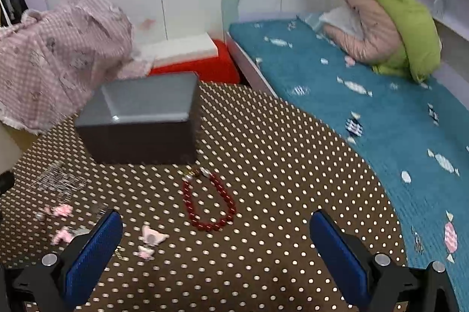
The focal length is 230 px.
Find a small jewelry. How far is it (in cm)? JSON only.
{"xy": [202, 226], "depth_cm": 21.4}
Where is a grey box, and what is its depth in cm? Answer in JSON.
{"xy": [138, 121], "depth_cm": 22.5}
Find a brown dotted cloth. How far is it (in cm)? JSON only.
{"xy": [242, 305], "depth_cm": 16.1}
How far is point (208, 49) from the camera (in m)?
1.219
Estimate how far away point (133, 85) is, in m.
0.278
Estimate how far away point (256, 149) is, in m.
0.280
